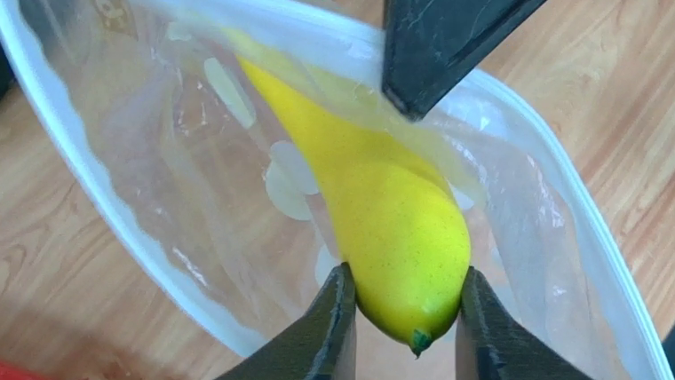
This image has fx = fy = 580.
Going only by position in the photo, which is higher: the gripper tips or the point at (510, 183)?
the point at (510, 183)
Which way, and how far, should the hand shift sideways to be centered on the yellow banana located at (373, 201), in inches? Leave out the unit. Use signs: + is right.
-0.4
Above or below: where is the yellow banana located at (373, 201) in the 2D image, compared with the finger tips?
above
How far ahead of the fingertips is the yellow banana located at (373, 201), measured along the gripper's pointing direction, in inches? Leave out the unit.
0.5
